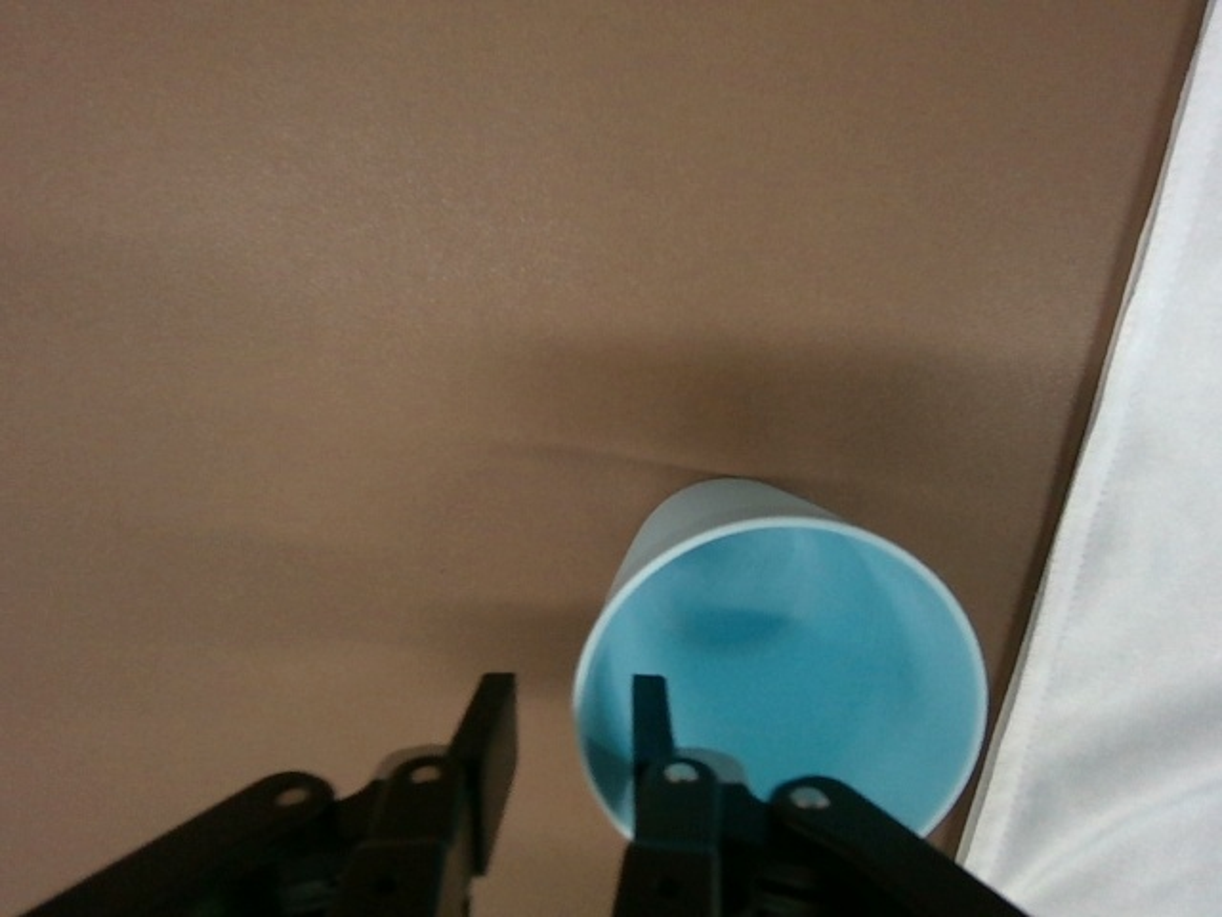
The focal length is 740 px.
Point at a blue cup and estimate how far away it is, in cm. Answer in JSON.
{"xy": [812, 650], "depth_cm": 20.8}
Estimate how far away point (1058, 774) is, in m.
0.23
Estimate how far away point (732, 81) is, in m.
0.19
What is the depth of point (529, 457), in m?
0.21
